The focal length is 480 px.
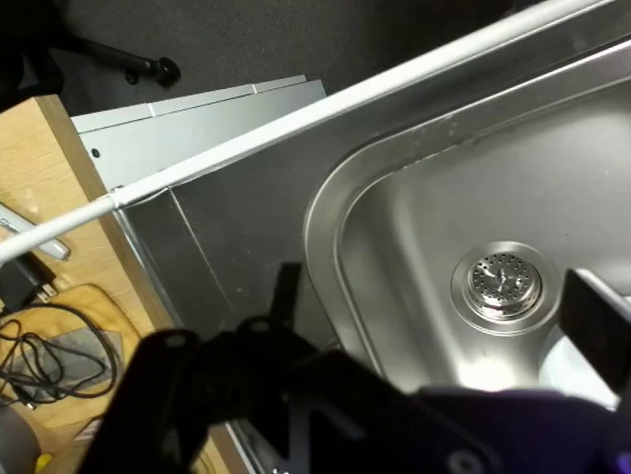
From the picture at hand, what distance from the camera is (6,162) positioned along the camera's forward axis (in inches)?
18.28

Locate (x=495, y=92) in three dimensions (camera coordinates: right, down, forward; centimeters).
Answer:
(12.5, -10.0, 33.1)

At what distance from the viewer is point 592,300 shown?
0.138 m

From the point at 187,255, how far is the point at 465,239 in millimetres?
293

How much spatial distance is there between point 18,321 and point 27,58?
76.2 centimetres

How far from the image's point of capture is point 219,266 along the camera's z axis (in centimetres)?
45.0

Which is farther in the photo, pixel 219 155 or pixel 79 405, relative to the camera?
pixel 79 405

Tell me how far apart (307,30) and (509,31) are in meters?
0.918

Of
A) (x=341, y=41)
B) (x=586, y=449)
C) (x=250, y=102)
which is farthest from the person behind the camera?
(x=341, y=41)

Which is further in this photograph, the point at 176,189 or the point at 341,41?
the point at 341,41

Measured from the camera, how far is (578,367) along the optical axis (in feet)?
1.665

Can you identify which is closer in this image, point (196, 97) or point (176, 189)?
point (176, 189)

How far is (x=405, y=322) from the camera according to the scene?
53.4 centimetres

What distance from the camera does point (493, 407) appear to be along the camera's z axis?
0.091 meters

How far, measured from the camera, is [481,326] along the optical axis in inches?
21.73

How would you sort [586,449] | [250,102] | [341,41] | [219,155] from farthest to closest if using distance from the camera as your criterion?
[341,41] → [250,102] → [219,155] → [586,449]

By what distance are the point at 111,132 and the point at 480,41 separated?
38.4cm

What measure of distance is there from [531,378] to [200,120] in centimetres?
52.9

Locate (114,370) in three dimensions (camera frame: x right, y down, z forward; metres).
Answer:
(-0.204, 0.136, 0.498)

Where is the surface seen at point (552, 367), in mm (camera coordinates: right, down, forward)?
(258, 142, 516)

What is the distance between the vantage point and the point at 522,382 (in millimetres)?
560

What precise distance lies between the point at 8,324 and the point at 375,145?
1.420 feet

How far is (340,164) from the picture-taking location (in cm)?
38.0
